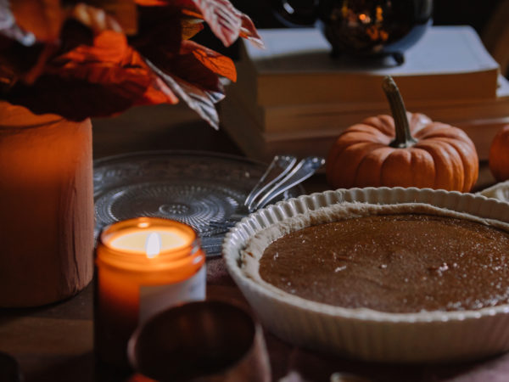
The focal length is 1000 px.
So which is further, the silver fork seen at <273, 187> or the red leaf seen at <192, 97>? The silver fork.
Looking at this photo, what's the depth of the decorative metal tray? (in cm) I'd say 104.1 cm.
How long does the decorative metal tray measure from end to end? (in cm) Looks like 21.6 cm.
